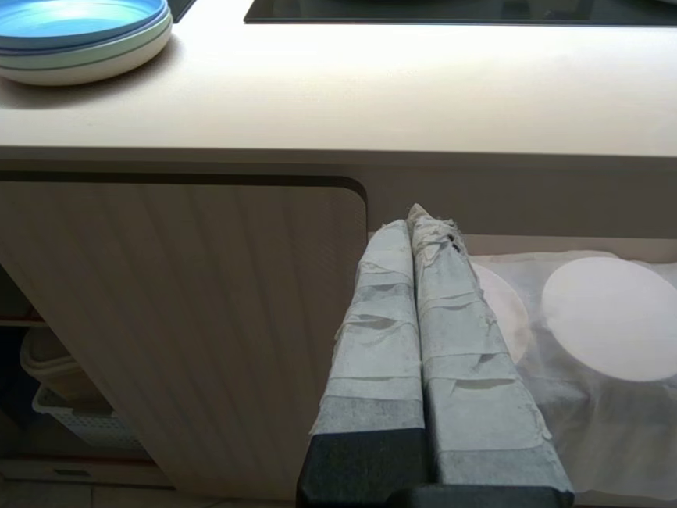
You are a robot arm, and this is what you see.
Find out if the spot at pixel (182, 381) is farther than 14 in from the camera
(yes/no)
Yes.

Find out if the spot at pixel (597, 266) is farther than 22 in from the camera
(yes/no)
Yes.

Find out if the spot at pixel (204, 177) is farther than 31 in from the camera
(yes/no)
No.

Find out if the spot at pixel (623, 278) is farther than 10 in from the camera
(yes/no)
Yes.

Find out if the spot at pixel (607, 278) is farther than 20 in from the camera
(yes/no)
Yes.

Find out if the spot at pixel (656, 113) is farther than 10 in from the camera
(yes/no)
Yes.

